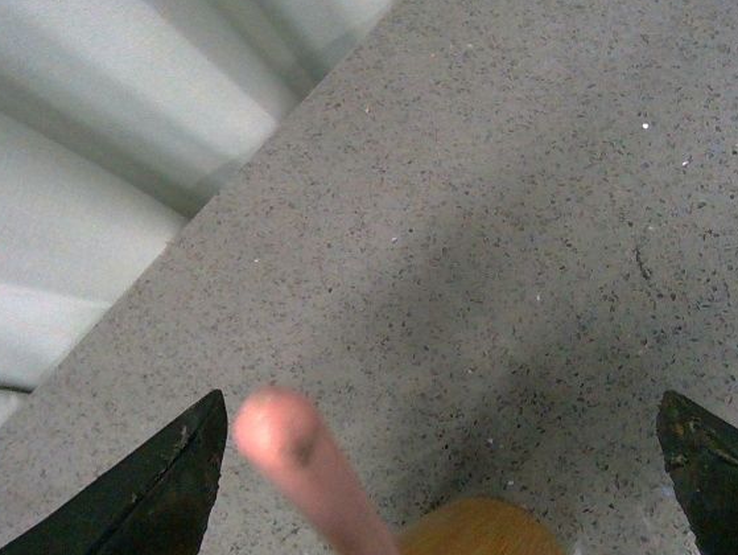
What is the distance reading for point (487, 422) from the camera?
0.25 metres

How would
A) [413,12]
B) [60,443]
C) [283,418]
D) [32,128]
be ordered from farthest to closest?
[60,443] → [413,12] → [32,128] → [283,418]

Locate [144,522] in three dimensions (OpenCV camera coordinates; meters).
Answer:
(-0.031, 0.034, 0.073)

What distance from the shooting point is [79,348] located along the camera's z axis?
36.5cm

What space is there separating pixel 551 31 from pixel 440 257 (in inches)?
5.56

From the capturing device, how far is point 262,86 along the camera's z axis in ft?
1.09

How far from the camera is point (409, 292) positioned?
28.3cm

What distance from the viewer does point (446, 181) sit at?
291mm

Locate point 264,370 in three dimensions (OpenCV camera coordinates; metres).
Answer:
(-0.060, 0.054, 0.305)

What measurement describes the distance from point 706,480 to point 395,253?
21.8 cm

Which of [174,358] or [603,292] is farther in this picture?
[174,358]

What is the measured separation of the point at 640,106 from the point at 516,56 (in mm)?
74

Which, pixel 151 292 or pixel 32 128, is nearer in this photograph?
pixel 32 128

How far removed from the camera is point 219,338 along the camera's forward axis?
323 mm

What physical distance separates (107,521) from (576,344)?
0.22 metres

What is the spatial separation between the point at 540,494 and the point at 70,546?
0.706 feet

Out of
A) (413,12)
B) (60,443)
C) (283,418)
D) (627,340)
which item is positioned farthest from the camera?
(60,443)

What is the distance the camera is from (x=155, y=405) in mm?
329

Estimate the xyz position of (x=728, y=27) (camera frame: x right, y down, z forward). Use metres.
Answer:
(0.177, -0.123, 0.252)

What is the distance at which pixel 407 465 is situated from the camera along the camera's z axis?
26.1 cm

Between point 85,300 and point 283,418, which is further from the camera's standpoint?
point 85,300

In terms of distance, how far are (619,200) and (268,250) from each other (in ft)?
0.65

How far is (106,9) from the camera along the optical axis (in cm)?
24.8
